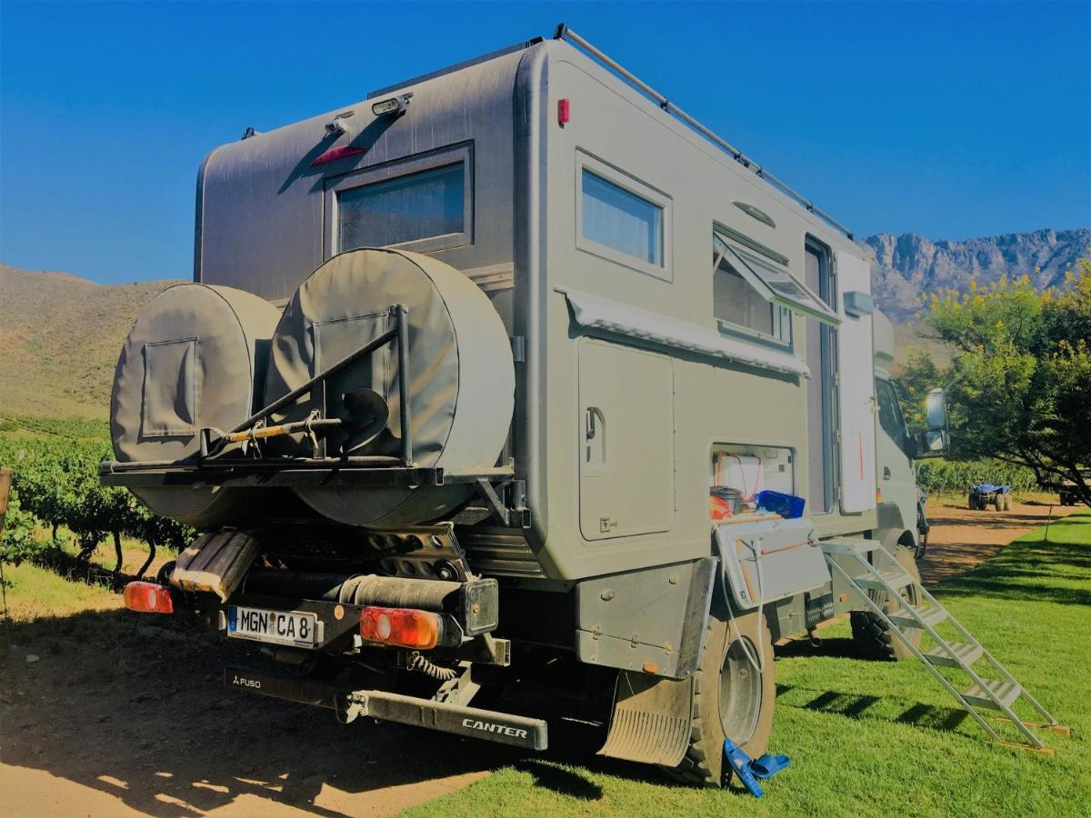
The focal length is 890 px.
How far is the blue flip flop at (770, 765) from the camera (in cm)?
470.3
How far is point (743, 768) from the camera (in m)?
4.58
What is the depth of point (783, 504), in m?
5.95
